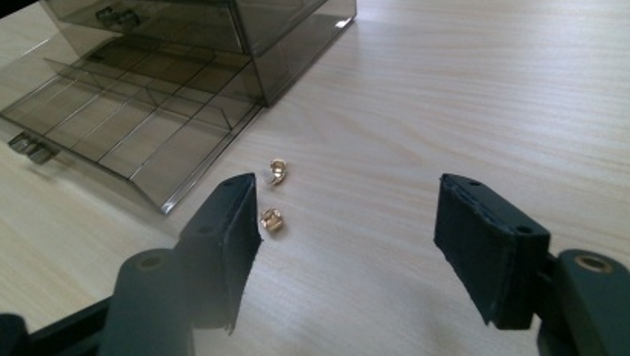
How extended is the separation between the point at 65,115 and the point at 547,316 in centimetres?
31.8

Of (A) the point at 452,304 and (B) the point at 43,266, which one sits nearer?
(A) the point at 452,304

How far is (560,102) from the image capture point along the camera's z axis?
183mm

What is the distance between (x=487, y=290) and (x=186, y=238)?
0.215 feet

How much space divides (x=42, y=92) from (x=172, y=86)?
0.433ft

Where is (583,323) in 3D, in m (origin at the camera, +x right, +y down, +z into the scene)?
(0.042, 0.023, 0.052)

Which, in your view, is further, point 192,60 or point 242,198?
point 192,60

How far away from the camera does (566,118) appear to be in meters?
0.175

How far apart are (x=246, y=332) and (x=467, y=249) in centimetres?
9.1

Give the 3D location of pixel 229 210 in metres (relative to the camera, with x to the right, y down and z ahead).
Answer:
(-0.020, 0.008, 0.078)

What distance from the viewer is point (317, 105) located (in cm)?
21.7

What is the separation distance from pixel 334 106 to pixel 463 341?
0.483 ft

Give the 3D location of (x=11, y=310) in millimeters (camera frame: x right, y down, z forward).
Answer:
(-139, 61, 154)

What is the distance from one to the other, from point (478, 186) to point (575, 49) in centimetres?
19.4

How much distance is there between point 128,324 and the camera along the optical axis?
52 millimetres

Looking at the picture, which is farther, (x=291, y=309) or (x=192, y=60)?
(x=192, y=60)

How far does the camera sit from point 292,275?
14.3 cm

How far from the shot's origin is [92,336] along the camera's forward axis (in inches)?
2.36

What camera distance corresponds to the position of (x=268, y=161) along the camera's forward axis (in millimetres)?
191

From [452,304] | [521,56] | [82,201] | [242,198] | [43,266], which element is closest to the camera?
[242,198]

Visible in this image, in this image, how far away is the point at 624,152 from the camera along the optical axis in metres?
0.156

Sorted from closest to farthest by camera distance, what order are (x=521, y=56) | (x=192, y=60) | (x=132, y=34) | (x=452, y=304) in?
(x=452, y=304) → (x=521, y=56) → (x=132, y=34) → (x=192, y=60)

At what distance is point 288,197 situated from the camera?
0.564 feet
